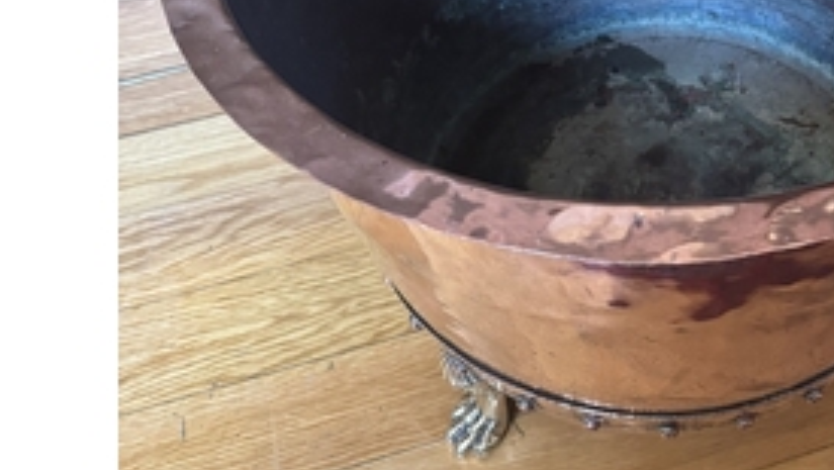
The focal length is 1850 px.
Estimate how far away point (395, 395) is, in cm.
124.8
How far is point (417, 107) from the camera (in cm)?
127.5
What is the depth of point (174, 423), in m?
1.236
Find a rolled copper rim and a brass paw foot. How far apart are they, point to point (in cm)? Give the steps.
Rolled copper rim: pixel (647, 219), depth ≈ 89.1 cm
Brass paw foot: pixel (474, 410), depth ≈ 121.3 cm
Gap across the image ≈ 19.9 cm
Depth gap = 121.3 - 89.1 = 32.2 cm
Straight-line distance = sqrt(gap across the image^2 + depth gap^2) = sqrt(19.9^2 + 32.2^2) = 37.9 cm
